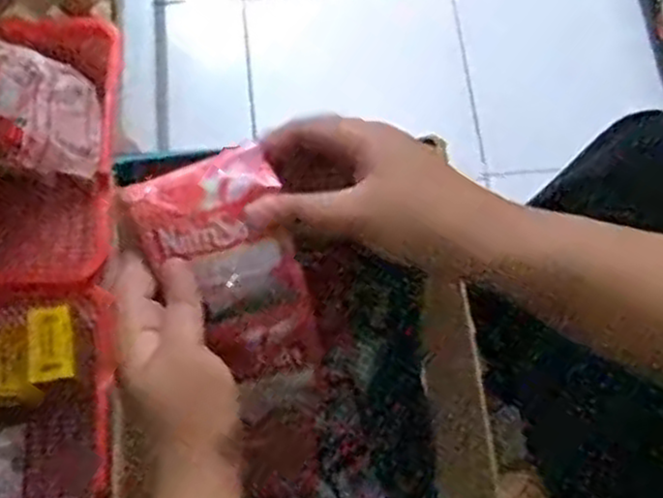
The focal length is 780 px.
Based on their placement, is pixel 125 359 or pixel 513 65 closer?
pixel 125 359

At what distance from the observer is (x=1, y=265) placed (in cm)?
77.9

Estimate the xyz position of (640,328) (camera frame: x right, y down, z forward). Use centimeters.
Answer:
(15.0, 3.9, 38.7)

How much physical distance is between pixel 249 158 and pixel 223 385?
116 millimetres

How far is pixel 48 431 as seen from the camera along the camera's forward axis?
78.3 cm

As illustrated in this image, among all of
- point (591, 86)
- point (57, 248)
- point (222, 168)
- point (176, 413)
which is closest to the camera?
point (176, 413)

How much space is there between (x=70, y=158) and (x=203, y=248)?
0.49 m

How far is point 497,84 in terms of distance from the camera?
109.1 cm

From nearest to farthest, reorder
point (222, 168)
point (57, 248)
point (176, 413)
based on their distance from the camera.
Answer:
1. point (176, 413)
2. point (222, 168)
3. point (57, 248)

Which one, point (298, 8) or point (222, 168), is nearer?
point (222, 168)

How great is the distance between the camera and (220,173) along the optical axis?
398 mm

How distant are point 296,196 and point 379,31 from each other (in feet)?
2.56

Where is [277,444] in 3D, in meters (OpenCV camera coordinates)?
(-0.060, 0.212, 0.839)

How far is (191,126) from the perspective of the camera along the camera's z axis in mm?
1319

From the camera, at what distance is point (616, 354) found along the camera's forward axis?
39.2 centimetres

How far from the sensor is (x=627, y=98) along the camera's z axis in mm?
1041

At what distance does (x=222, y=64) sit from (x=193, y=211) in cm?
100.1

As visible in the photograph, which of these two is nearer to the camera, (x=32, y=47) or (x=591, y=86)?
(x=32, y=47)

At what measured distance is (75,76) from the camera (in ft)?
2.77

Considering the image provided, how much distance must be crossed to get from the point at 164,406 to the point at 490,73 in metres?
0.85

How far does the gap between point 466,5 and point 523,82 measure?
0.14 m

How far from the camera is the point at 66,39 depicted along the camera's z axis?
2.729ft

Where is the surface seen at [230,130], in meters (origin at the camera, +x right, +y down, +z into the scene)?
(-0.176, -0.205, 1.335)
